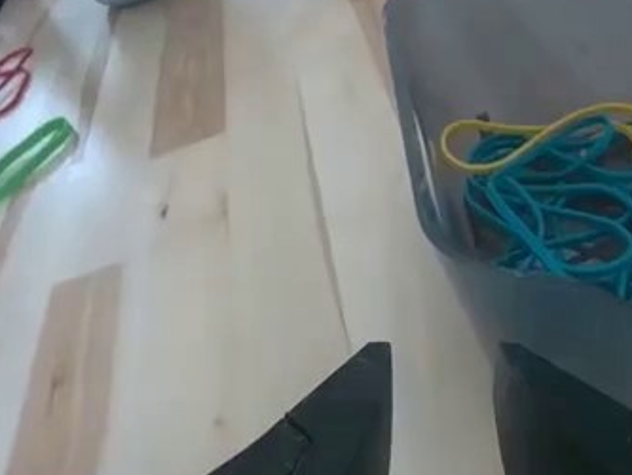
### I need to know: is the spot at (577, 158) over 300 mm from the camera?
no

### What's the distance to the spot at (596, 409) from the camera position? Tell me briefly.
About 74 mm.

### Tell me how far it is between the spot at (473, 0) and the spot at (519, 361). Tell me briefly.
About 145 mm.

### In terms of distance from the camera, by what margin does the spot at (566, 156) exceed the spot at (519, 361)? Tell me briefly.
By about 117 mm.

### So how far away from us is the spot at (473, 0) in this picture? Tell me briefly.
Close to 199 mm.

